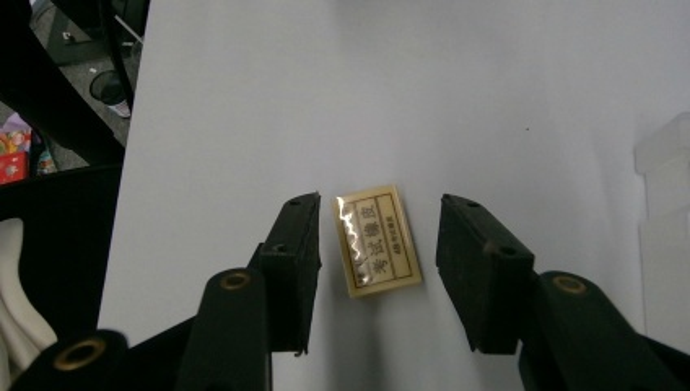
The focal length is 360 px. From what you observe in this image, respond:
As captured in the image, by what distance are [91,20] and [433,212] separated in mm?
1401

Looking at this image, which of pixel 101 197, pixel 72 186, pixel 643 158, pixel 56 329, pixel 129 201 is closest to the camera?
pixel 643 158

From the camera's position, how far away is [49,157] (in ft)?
3.216

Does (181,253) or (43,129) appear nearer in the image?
(181,253)

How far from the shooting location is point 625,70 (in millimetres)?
135

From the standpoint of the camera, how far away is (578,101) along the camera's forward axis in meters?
0.133

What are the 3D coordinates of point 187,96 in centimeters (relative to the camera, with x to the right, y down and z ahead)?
(-6.9, -4.3, 15.4)

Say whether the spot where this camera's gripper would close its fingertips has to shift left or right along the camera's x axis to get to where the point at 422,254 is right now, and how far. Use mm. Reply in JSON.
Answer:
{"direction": "right", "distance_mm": 18}

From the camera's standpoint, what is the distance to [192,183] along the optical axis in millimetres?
140

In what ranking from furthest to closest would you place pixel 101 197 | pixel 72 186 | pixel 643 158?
pixel 72 186 > pixel 101 197 > pixel 643 158

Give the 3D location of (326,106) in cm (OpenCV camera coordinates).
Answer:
(-0.7, -3.6, 14.5)

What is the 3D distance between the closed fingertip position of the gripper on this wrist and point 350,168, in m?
0.028

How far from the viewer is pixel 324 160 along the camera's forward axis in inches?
5.39

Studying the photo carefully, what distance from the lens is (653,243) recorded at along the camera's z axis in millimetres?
109

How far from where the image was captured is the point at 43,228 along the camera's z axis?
0.934 feet

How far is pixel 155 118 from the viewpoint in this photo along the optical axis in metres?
0.153

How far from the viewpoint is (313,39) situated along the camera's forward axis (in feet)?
0.513

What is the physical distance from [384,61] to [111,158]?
1.388 ft

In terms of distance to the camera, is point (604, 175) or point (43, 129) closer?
point (604, 175)

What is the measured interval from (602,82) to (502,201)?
6.4 centimetres

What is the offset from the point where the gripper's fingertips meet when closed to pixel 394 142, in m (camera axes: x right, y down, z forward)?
(0.010, -0.027, 0.024)

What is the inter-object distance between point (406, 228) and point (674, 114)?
0.109m

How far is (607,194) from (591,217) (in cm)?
1.1

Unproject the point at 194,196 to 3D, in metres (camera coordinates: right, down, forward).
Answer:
(-0.059, 0.000, 0.139)

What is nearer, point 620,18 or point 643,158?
point 643,158

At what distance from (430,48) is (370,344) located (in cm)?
11.9

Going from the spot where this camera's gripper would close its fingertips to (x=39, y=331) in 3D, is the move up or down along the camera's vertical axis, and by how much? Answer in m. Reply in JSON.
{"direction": "down", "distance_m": 0.078}
